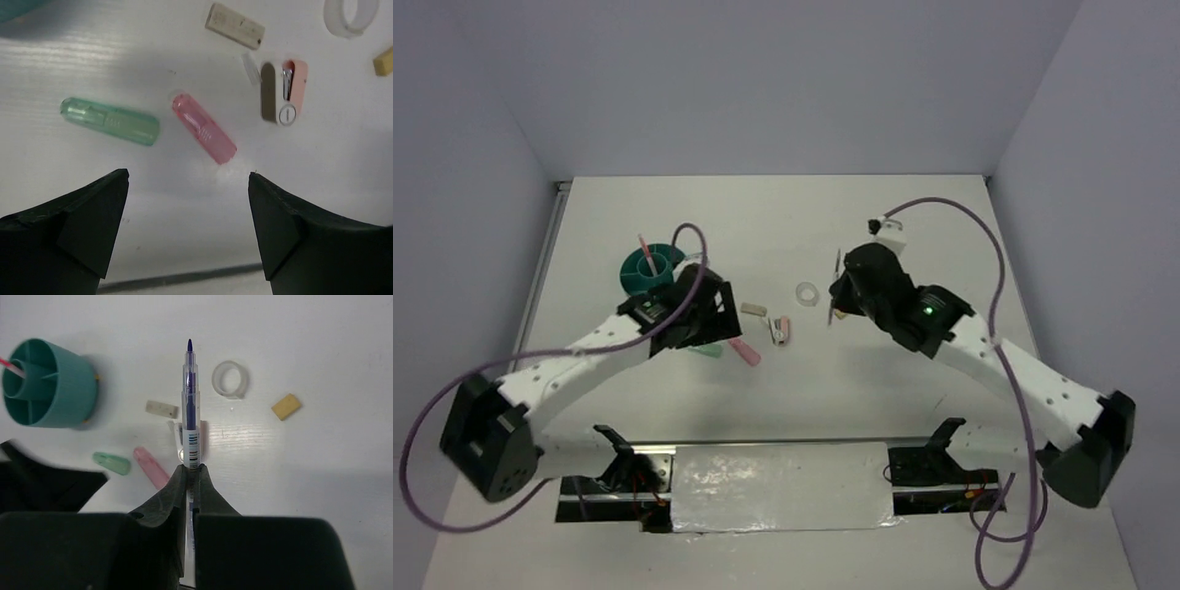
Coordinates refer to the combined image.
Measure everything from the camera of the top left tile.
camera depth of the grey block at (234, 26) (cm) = 22
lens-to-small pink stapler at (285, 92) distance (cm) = 24
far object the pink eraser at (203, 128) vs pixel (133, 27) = pink eraser at (203, 128)
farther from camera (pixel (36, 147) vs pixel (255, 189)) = pixel (36, 147)
